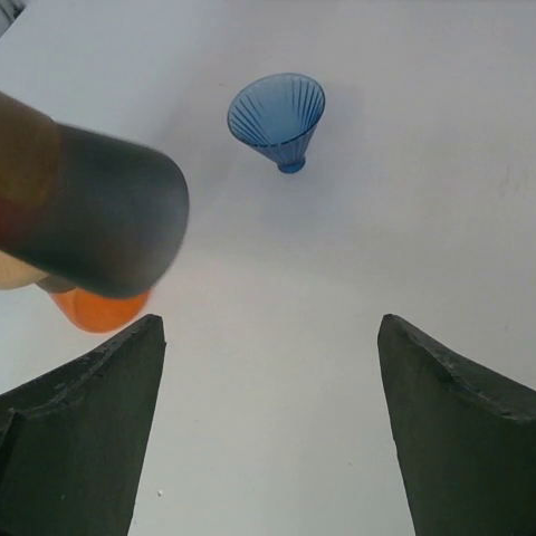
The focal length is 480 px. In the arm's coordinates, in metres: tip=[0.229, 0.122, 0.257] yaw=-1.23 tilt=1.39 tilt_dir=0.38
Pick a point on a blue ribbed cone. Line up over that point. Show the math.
Blue ribbed cone: pixel (277, 108)
Going straight down, the gripper lands at: (346, 443)
Error right in the picture ≈ -0.041 m
Error up in the picture ≈ 0.318 m
Picture right, in the arm's axes = (cos(yaw), sin(yaw)) = (cos(-1.23), sin(-1.23)) = (0.334, -0.942)
Picture up, in the arm's axes = (-sin(yaw), cos(yaw)) = (0.942, 0.334)
Move = error right · picture right + error up · picture up = -0.041 · (0.334, -0.942) + 0.318 · (0.942, 0.334) = (0.286, 0.145) m
Target = tip + move = (0.229, 0.122) + (0.286, 0.145) = (0.515, 0.267) m
Distance to move = √(0.286² + 0.145²) = 0.321 m
Lined up to begin with (within 0.02 m)? 0.321 ≥ 0.02, so no
